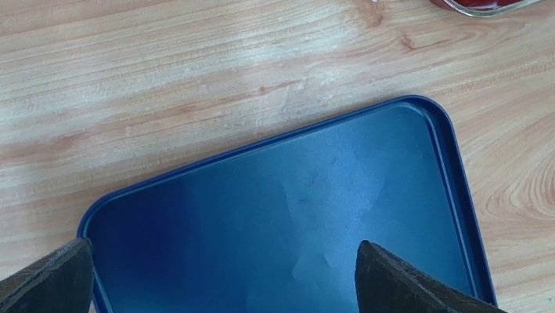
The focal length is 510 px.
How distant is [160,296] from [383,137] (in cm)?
13.3

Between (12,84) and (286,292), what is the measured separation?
0.159 meters

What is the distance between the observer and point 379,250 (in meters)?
0.135

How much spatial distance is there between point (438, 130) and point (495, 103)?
36 mm

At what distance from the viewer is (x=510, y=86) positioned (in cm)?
27.8

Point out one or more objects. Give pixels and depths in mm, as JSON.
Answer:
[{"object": "blue lid", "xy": [294, 259], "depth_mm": 249}]

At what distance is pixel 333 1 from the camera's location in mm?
251

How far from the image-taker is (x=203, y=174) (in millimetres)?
235

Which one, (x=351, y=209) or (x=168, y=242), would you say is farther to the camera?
(x=351, y=209)

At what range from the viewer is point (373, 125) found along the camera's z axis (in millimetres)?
257

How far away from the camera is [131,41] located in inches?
8.91

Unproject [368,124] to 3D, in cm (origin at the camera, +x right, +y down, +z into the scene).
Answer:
(4.3, -1.5, 25.6)

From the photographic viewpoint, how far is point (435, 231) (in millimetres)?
268

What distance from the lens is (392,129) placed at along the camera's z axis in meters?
0.260

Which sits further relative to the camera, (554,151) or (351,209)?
(554,151)

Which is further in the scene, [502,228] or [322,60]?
[502,228]

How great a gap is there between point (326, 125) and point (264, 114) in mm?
31

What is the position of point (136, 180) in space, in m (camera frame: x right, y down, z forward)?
(-0.065, 0.011, 0.228)
